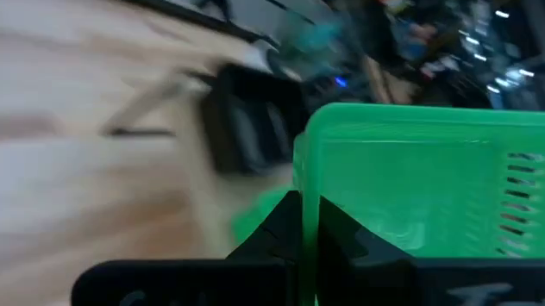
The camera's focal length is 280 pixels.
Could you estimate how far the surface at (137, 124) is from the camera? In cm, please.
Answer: Roughly 41.7 cm.
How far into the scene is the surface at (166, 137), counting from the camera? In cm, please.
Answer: Roughly 44.9 cm.
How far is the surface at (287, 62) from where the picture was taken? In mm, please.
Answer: Roughly 588 mm.
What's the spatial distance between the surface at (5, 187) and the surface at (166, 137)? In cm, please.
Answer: Roughly 20.4 cm.
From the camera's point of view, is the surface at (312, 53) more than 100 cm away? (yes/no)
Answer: No.
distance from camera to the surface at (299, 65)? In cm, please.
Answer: Roughly 57.6 cm.
